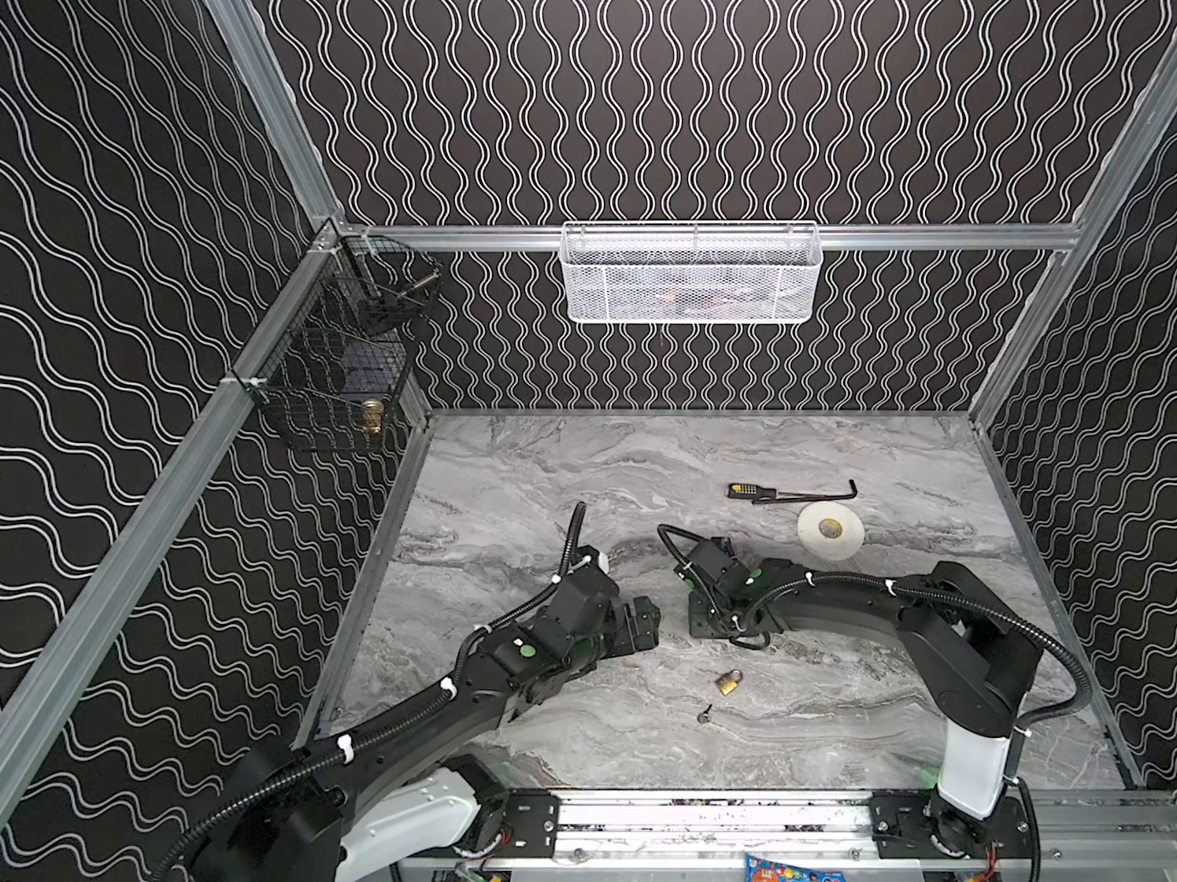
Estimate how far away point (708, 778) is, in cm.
79.8
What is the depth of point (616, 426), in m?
1.195
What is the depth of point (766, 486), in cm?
110.9
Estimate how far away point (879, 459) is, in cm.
115.3
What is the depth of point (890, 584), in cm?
53.8
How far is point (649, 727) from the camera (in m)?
0.835
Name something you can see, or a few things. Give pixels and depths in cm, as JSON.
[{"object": "black wire basket", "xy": [332, 367], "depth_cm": 95.6}, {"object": "brass item in basket", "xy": [372, 409], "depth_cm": 82.0}, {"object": "brass padlock", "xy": [727, 683], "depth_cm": 86.6}, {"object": "black yellow pry tool", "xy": [755, 493], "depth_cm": 106.9}]
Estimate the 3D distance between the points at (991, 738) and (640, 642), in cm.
40.3
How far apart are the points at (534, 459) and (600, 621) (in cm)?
55.5
